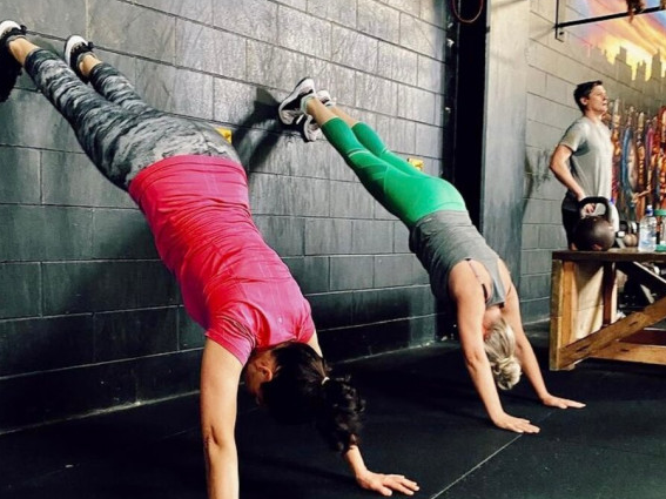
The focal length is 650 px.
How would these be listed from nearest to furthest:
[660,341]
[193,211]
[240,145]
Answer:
[193,211] < [240,145] < [660,341]

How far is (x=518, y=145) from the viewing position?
4834 millimetres

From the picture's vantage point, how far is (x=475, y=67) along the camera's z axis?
4394 millimetres

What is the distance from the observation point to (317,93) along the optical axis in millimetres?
3218

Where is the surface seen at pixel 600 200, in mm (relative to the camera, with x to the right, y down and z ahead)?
(1521, -280, 3721)

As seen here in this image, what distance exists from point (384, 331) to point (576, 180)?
1621 mm

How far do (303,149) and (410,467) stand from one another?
183 cm

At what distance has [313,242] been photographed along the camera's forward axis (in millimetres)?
3490

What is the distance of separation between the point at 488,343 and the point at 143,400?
145 centimetres

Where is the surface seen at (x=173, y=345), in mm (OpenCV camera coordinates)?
(-707, 426, 2892)

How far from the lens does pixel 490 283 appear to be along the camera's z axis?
262 cm

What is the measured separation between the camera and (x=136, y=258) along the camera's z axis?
2.74 meters

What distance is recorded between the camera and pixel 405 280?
165 inches

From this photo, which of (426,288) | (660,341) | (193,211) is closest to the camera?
(193,211)

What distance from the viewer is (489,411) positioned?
8.32 ft

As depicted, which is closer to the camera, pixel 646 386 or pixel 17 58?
pixel 17 58

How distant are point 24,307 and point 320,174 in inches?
66.1

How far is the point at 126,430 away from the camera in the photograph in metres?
2.43

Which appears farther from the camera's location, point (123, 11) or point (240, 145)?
point (240, 145)

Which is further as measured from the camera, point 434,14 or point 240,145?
point 434,14

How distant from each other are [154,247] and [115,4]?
989 mm

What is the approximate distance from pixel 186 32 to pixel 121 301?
118 centimetres

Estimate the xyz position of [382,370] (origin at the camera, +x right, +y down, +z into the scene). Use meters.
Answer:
(0.27, 0.66, 3.57)
